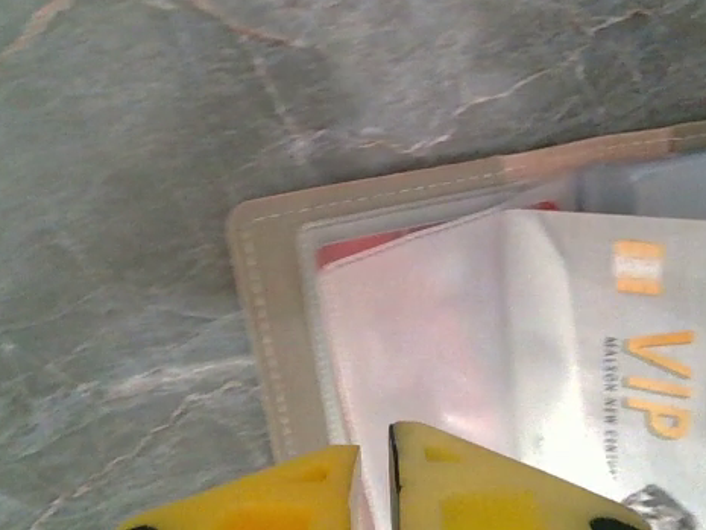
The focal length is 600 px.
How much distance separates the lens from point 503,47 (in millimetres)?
124

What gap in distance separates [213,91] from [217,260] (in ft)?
0.12

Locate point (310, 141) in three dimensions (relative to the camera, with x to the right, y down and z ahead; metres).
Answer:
(-0.009, -0.026, 0.123)

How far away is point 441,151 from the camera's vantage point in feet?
0.42

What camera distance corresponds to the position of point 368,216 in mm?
130

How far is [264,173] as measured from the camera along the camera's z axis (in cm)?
12.4

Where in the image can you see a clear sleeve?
(413, 339)

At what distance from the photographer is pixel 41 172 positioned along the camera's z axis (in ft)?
0.38

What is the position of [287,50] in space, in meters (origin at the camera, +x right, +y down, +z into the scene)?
(-0.013, -0.042, 0.117)

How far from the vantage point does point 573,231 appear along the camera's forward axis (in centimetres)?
12.0

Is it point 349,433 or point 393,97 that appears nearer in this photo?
point 393,97

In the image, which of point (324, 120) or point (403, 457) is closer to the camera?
point (403, 457)

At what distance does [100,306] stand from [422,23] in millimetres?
89

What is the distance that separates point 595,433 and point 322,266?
2.79 inches

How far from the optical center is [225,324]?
13.3cm

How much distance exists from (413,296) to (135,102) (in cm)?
7.0

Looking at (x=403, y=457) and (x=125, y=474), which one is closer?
(x=403, y=457)

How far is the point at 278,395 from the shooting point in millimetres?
141
